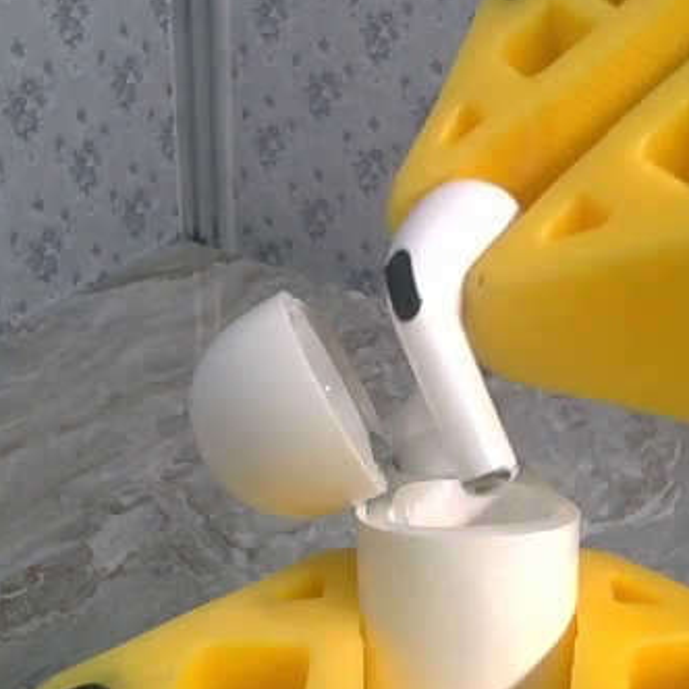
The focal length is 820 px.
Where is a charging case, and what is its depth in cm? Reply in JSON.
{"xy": [463, 621], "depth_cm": 6.8}
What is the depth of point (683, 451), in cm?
61.2
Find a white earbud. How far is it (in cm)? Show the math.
Location: (447, 320)
Edges: (449, 457), (451, 183)
Size in pixels = sqrt((451 - 449)^2 + (457 - 183)^2) = 274 px
Real size: about 2.9 cm
Depth = focal length * real size / size in pixels = 820 * 2.9 / 274 = 8.7 cm
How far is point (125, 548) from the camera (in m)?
0.473
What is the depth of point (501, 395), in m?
0.655
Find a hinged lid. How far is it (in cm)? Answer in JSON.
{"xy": [283, 418], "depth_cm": 7.0}
